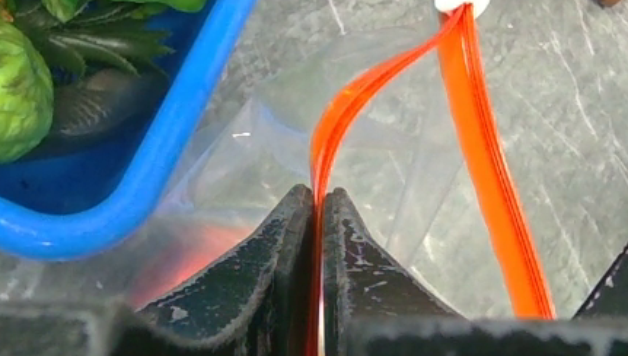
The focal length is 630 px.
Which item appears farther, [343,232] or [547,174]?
[547,174]

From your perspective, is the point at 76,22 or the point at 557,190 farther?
the point at 557,190

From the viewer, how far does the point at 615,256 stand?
51.7 cm

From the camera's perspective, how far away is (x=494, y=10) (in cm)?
59.1

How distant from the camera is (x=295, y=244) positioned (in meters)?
0.107

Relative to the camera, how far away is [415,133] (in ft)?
1.637

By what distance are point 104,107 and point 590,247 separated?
390 millimetres

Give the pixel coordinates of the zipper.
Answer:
(485, 136)

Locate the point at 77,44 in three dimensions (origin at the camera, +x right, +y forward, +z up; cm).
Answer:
(-13.9, 37.3, 7.9)

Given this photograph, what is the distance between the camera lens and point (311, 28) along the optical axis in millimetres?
507

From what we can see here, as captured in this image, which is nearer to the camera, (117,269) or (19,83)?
(19,83)

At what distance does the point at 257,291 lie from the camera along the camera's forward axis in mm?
85

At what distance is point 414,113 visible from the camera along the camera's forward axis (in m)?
0.506

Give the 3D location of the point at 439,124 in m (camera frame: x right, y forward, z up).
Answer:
(0.103, 0.511, 0.044)

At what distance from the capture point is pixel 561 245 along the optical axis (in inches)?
19.72

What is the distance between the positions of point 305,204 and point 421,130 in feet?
1.264

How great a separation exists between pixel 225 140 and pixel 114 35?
0.102m

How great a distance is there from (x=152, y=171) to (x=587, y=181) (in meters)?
0.404
